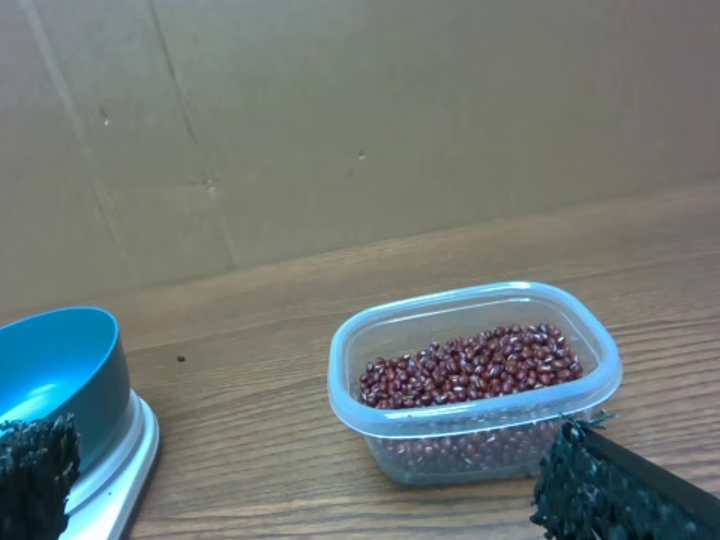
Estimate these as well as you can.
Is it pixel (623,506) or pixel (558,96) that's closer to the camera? pixel (623,506)
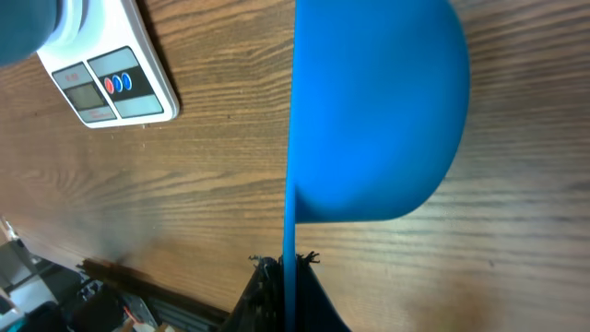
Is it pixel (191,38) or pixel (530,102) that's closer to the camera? pixel (530,102)
